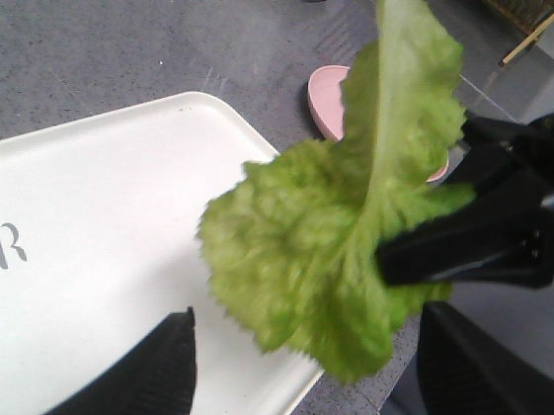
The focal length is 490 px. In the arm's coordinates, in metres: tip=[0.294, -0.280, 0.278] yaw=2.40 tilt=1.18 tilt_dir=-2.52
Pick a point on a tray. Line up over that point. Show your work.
Tray: pixel (106, 193)
Where the gripper would land: below the picture
Gap right in the picture ≈ -0.060 m
Gap up in the picture ≈ 0.206 m
Picture right, in the arm's axes = (cos(yaw), sin(yaw)) = (cos(2.40), sin(2.40)) = (-0.737, 0.675)
Picture up, in the arm's axes = (-sin(yaw), cos(yaw)) = (-0.675, -0.737)
Move = gap right * picture right + gap up * picture up = -0.060 * (-0.737, 0.675) + 0.206 * (-0.675, -0.737) = (-0.095, -0.192) m
New position = tip + move = (0.294, -0.280) + (-0.095, -0.192) = (0.199, -0.472) m
Length of the move = sqrt((-0.095)^2 + (-0.192)^2) = 0.214 m
Lined up already (within 0.02 m)? 0.214 >= 0.02, so no
